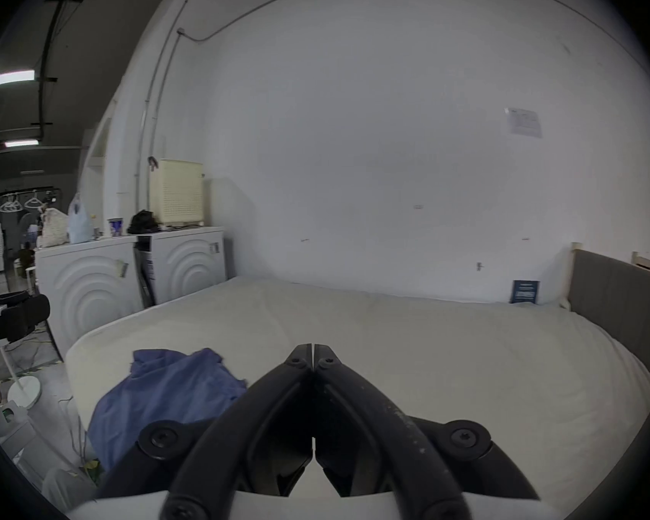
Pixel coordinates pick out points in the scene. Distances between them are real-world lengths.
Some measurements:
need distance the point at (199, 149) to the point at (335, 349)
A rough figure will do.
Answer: 193 centimetres
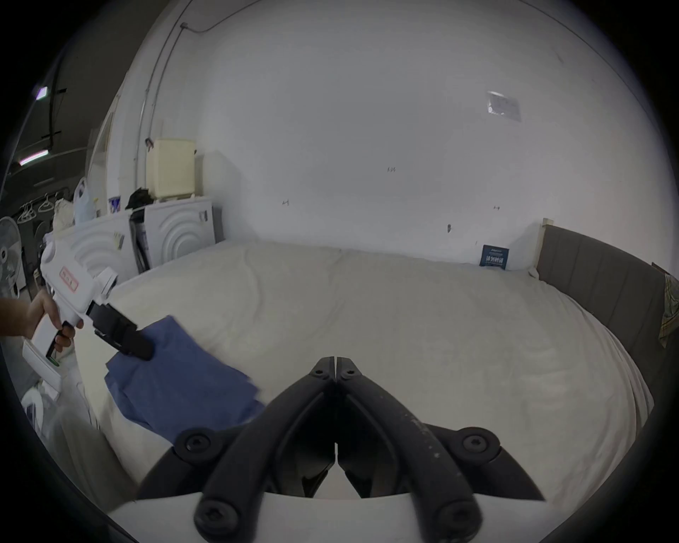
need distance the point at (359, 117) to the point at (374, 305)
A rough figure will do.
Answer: 101 centimetres
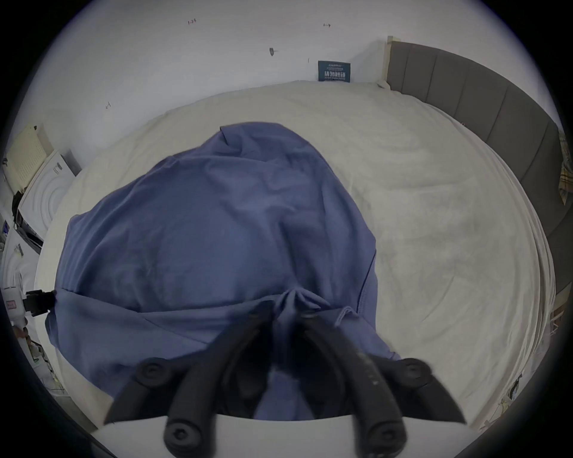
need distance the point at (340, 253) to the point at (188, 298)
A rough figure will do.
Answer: 13 centimetres
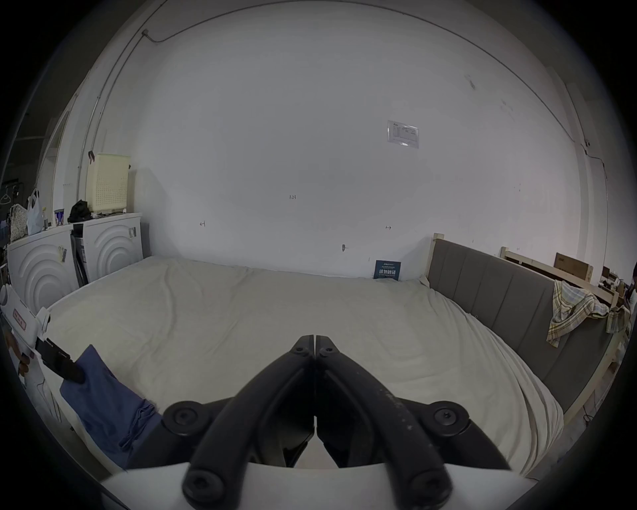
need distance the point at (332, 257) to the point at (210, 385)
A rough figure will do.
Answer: 96 centimetres
